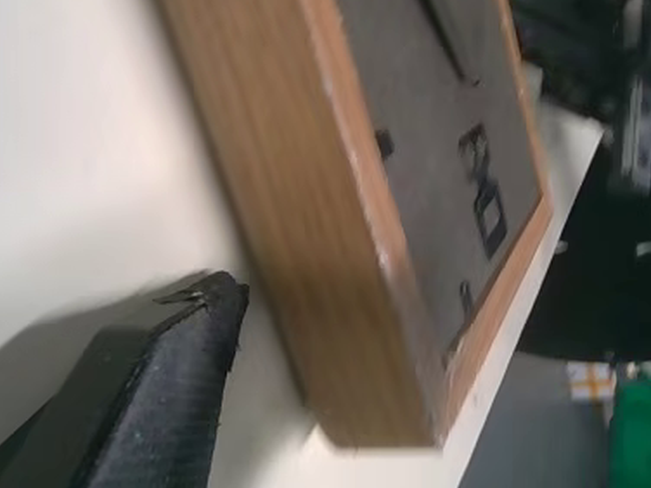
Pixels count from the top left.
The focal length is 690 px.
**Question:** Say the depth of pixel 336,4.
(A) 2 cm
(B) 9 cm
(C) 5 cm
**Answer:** B

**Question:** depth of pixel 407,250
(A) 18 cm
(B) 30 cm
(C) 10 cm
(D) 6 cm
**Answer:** C

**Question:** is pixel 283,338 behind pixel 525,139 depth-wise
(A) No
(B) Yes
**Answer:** A

